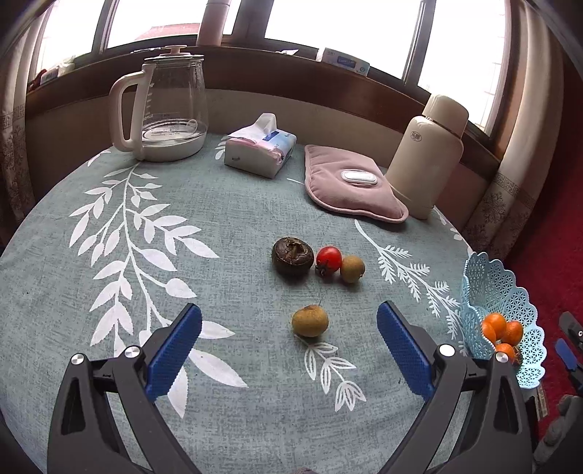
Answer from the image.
Suppose one were moved onto the camera's line of sight to the other, both keeping their distances. Which of the tomato at pixel 328,259 or the tissue pack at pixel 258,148 would be blocked? Answer: the tissue pack
If a gripper is opened to exactly fit the tomato at pixel 328,259 and then used on the tissue pack, would the opening be too narrow or too wide? Answer: too narrow
If I'm setting the dark brown fruit at pixel 292,255 down, will it need more room than the tissue pack? Answer: no
